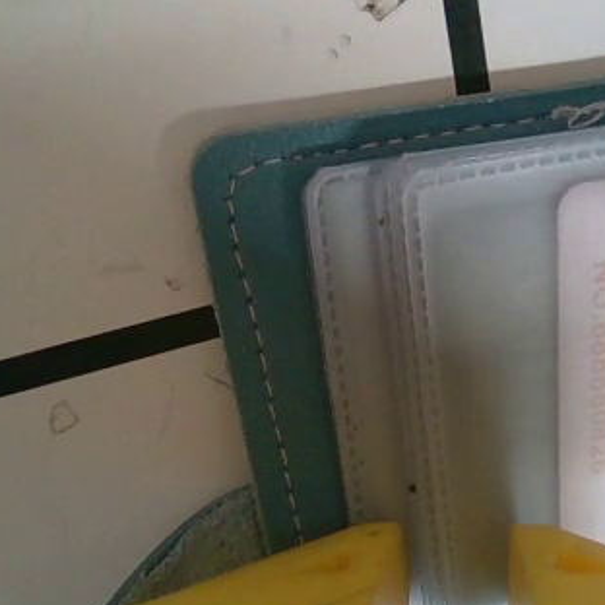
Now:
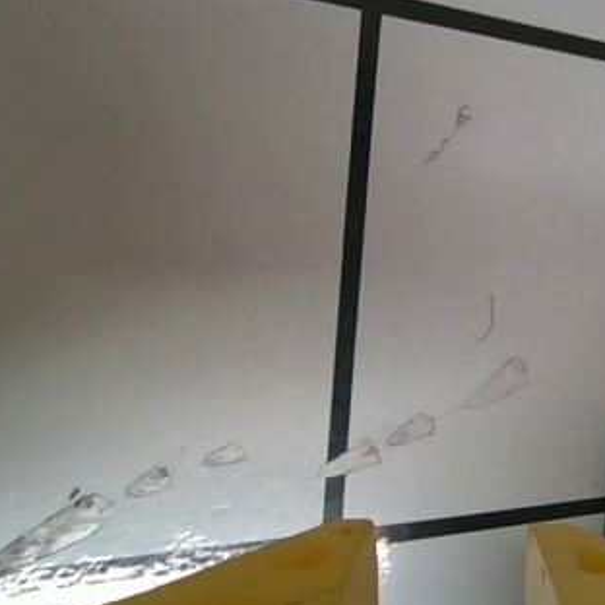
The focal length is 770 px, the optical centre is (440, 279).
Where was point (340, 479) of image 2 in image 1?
out of view
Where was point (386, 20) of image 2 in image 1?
out of view
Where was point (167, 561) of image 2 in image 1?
out of view
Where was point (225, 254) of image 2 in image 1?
out of view
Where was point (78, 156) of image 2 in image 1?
out of view
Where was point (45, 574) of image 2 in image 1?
out of view
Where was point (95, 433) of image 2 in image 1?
out of view
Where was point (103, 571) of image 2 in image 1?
out of view
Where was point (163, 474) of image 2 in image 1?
out of view
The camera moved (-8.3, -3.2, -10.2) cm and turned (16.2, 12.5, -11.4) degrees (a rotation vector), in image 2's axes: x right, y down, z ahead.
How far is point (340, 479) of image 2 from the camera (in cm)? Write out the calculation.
Match in image 1: out of view, so can't triangulate
Depth by eye ≈ 14.5 cm
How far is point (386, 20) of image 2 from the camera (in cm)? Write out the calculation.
Match in image 1: out of view, so can't triangulate
Depth by eye ≈ 13.7 cm
